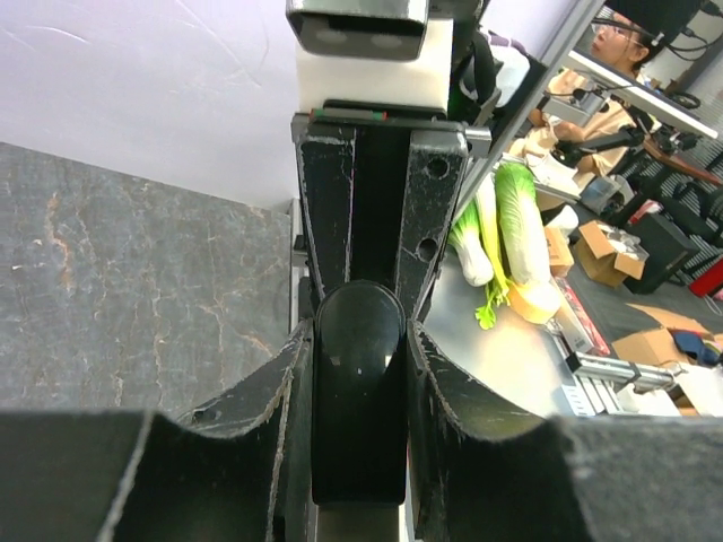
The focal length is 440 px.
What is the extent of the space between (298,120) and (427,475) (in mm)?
140

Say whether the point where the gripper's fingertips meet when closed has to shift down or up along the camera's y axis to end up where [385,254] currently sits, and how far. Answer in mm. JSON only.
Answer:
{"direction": "up", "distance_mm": 27}

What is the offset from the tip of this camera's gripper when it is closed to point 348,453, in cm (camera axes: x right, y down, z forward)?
(-0.3, 2.9, -3.0)

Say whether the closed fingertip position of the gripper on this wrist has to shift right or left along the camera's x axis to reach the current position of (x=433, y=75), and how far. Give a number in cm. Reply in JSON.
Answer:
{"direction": "right", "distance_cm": 2.7}

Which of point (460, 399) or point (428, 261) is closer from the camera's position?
point (460, 399)

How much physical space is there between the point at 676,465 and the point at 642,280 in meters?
3.51

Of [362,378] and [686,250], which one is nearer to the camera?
[362,378]

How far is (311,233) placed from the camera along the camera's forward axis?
17.6cm

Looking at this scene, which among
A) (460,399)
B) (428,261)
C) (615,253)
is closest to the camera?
(460,399)

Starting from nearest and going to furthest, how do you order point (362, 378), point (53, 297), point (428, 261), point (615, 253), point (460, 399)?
point (460, 399) < point (362, 378) < point (428, 261) < point (53, 297) < point (615, 253)

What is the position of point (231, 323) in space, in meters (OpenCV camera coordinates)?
(-0.177, 0.066, 0.571)

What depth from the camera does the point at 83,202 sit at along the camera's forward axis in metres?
0.61

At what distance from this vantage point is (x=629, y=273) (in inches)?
110.95

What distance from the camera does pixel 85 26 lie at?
0.58 metres

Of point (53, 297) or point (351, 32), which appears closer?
point (351, 32)

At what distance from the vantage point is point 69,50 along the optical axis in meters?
0.60

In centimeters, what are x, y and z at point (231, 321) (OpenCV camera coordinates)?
(-17.8, 6.4, 57.4)

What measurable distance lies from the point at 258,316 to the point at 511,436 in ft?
1.90

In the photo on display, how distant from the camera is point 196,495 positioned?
0.05 m

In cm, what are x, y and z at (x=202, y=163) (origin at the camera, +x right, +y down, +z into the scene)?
(-27.4, -18.1, 73.0)

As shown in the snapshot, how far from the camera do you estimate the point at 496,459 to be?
0.05 metres

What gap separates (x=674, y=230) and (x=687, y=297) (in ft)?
1.88

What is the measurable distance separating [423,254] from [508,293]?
0.69 metres

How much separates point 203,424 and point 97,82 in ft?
2.40

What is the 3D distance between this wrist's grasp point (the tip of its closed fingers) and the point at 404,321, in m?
0.02

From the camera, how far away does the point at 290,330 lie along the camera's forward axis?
60.3cm

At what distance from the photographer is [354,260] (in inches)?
7.36
